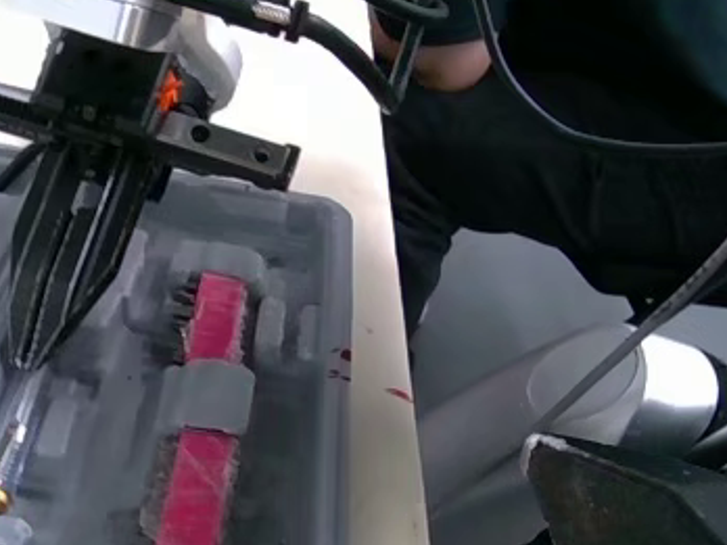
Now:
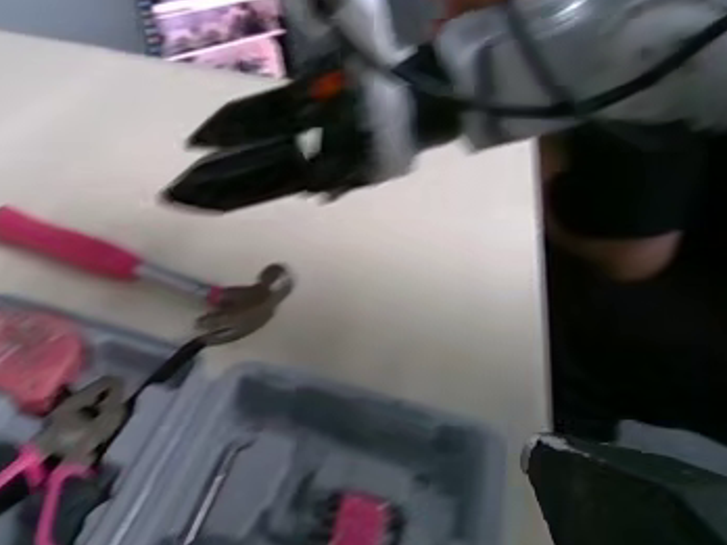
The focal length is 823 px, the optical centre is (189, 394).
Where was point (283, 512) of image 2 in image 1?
[142, 300]
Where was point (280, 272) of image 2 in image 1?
hidden
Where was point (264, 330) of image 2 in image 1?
hidden
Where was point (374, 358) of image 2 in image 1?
hidden
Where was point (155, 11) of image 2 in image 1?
out of view
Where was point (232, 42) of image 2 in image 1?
out of view
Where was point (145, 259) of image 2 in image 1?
out of view
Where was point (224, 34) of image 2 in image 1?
out of view
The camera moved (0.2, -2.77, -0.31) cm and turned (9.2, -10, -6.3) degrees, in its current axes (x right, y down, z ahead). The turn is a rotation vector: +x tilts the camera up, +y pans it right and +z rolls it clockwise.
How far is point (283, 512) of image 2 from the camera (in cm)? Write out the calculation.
Match in image 1: (142, 300)
Lens distortion: small
Without the rotation = (142, 300) rotated by (-9.2, 10, 6.3) degrees = (289, 436)
Shift in y = 436 - 512 = -76 px
Pixels from centre = 436 - 394 = 42 px
Depth = (focal length * move down - pixels from centre * move ahead) / shift = (823 * (-2.77) - 42 * (-0.31)) / (-76) = (-2279.71 - (-13.02)) / (-76) = -2266.69 / (-76) = 29.8 cm
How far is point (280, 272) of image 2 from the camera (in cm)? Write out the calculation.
Match in image 1: hidden, so can't triangulate
Depth by eye ~ 43.0 cm
